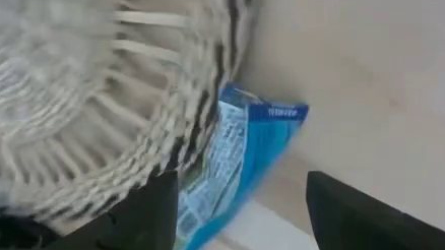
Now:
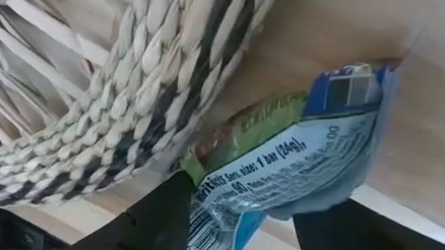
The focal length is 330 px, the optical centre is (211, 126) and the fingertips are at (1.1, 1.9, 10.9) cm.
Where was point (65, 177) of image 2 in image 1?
[115, 197]
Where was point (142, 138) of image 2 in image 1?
[165, 169]
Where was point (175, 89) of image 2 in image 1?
[182, 140]
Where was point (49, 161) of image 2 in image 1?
[106, 186]
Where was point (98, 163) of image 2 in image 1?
[137, 186]
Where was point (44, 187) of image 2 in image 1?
[100, 205]
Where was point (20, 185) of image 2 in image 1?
[84, 205]
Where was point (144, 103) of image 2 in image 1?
[166, 148]
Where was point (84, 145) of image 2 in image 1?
[130, 174]
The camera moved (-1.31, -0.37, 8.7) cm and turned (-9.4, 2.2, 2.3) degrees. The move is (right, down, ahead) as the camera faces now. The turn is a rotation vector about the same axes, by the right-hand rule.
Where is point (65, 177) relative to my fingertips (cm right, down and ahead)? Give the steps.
Match in image 1: (115, 197)
Lens distortion: small
With the camera's turn undone = (115, 197) rotated by (9.4, -2.2, -2.3) degrees = (105, 146)
Disparity in x = 105 − 65 = 40 px
Pixels from centre = 105 − 211 = -106 px
Depth = (focal length × move right − pixels from centre × move ahead) / disparity = (330 × (-1.31) − (-106) × 8.7) / 40 = (-432.3 − (-922.2)) / 40 = 489.9 / 40 = 12.2 cm
Right of the camera = (x − centre x) × depth / focal length = (65 − 211) × 12.2 / 330 = -5.4 cm
Down from the camera = (y − centre y) × depth / focal length = (177 − 126) × 12.2 / 330 = 1.9 cm
Offset = (right, down, depth) − fingertips = (-5.4, 1.9, 12.2) − (1.1, 1.9, 10.9) = (-6.5, 0.0, 1.3) cm
Would the fingertips close on that exact spot? no
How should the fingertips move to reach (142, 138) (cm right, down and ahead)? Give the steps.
Match in image 1: (165, 169)
Lens distortion: too large to triangulate
Depth by eye ≈ 10.6 cm
Right of the camera = (x − centre x) × depth / focal length = (142 − 211) × 10.6 / 330 = -2.2 cm
Down from the camera = (y − centre y) × depth / focal length = (138 − 126) × 10.6 / 330 = 0.4 cm
Offset = (right, down, depth) − fingertips = (-2.2, 0.4, 10.6) − (1.1, 1.9, 10.9) = (-3.3, -1.5, -0.3) cm
Would the fingertips close on that exact spot? maybe
